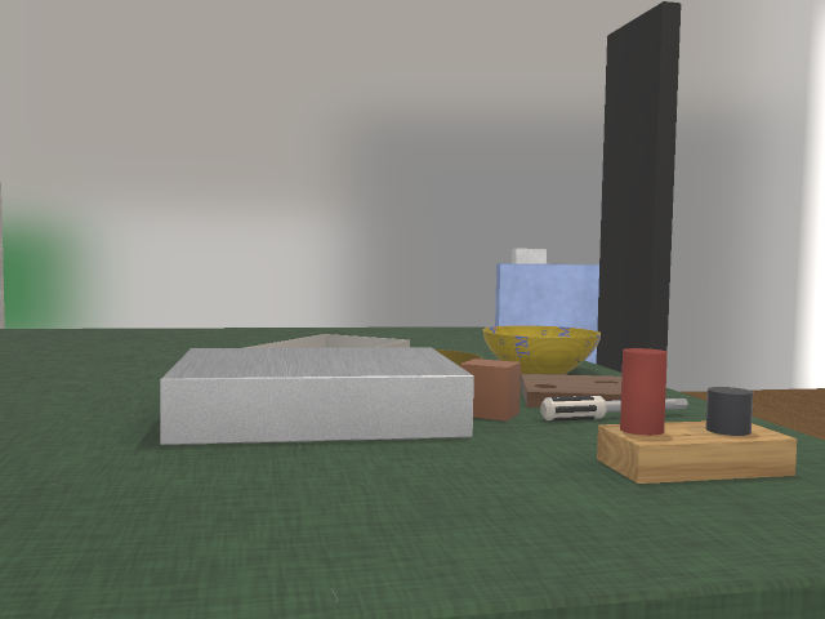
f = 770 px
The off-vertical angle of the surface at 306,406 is 0°.
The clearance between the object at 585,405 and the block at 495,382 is 1.9cm.
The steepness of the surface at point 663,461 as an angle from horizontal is 90°.
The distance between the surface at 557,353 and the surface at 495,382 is 17.6cm.
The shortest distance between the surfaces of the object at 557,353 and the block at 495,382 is 13.4cm.
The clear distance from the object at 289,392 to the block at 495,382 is 0.6cm.
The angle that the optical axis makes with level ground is 4°.
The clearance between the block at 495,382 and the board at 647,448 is 10.0cm.
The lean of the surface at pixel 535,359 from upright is 41°.
